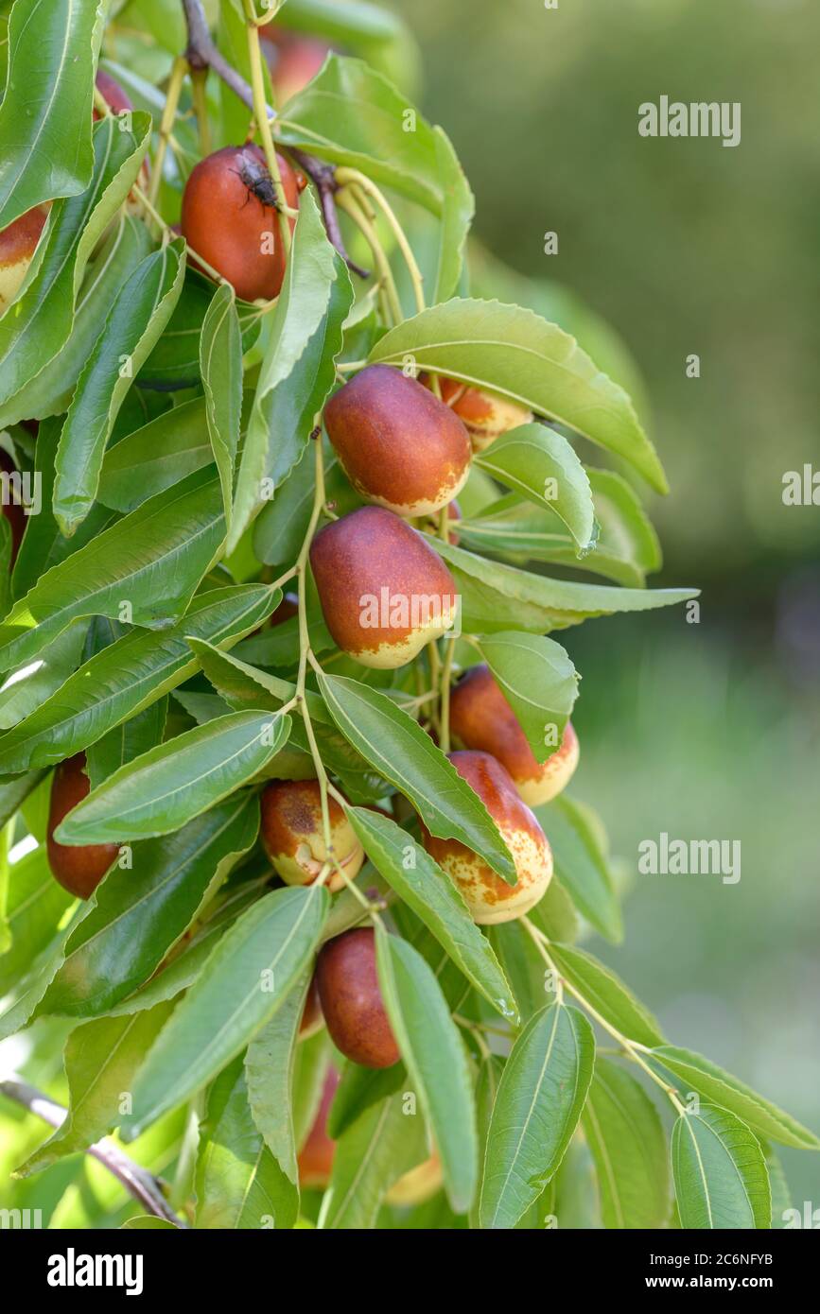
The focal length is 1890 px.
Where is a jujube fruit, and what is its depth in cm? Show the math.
Position in the image: (516, 839)
Opposite edges: (481, 753), (506, 920)
Size in the image = √((506 - 481)² + (920 - 753)²) = 169 px
Physical size ≈ 3.0 cm
Distance from the camera = focal length × physical size / size in the image = 1890 × 3.0 / 169 = 33.6 cm
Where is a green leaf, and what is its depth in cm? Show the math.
Position in the image: (294, 363)
Opposite edges: (232, 549), (310, 195)
Size in the image = √((310 - 232)² + (549 - 195)²) = 362 px
Physical size ≈ 5.9 cm
Distance from the camera = focal length × physical size / size in the image = 1890 × 5.9 / 362 = 30.8 cm
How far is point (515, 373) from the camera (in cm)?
33.5
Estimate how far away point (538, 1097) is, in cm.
32.6
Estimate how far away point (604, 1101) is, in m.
0.36
